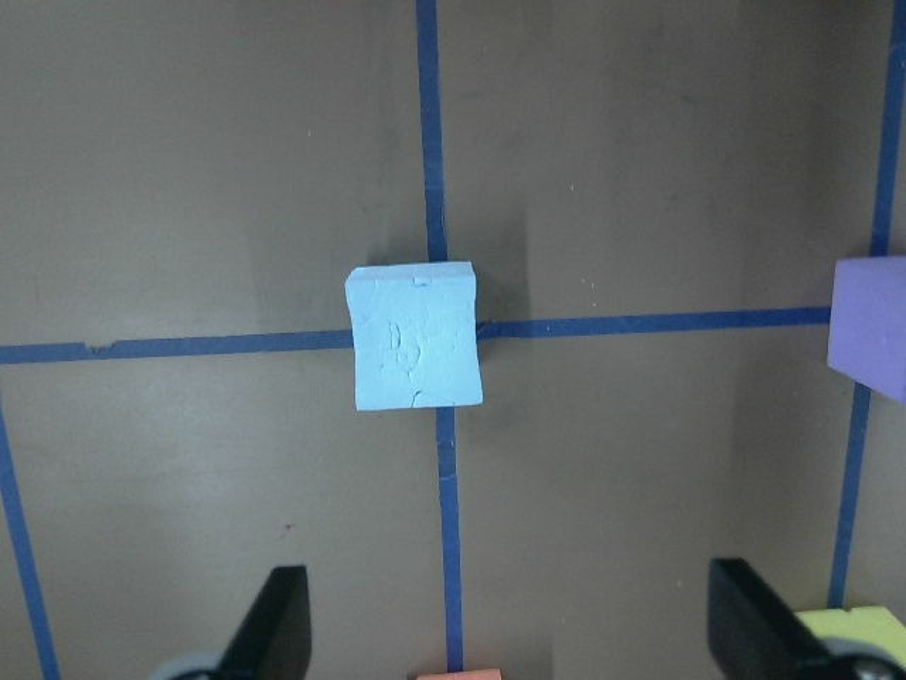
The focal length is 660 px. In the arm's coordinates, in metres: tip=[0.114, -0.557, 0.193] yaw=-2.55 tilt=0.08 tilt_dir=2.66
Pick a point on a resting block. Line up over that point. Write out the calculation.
Resting block: pixel (411, 310)
Going straight down, the gripper lands at: (470, 409)
Gap right in the picture ≈ -0.026 m
Gap up in the picture ≈ 0.048 m
Picture right, in the arm's axes = (cos(yaw), sin(yaw)) = (cos(-2.55), sin(-2.55)) = (-0.830, -0.558)
Picture up, in the arm's axes = (-sin(yaw), cos(yaw)) = (0.558, -0.830)
Move = gap right * picture right + gap up * picture up = -0.026 * (-0.830, -0.558) + 0.048 * (0.558, -0.830) = (0.048, -0.025) m
Goal = tip + move = (0.114, -0.557) + (0.048, -0.025) = (0.162, -0.582) m
Distance to move = sqrt(0.048^2 + (-0.025)^2) = 0.054 m
Lined up before the move (within 0.02 m)? 0.054 >= 0.02, so no
